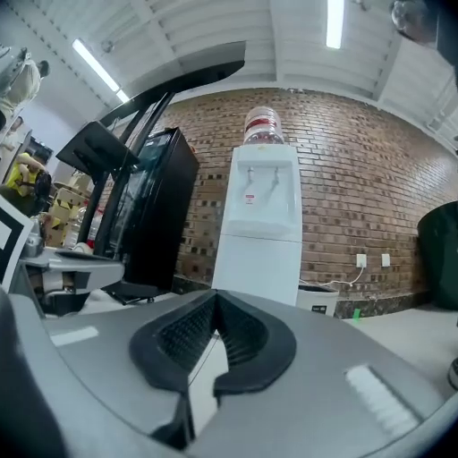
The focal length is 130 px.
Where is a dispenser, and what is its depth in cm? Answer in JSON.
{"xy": [261, 224], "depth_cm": 44.3}
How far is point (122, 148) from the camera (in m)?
0.38
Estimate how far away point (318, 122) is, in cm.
91.7
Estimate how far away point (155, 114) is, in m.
0.58
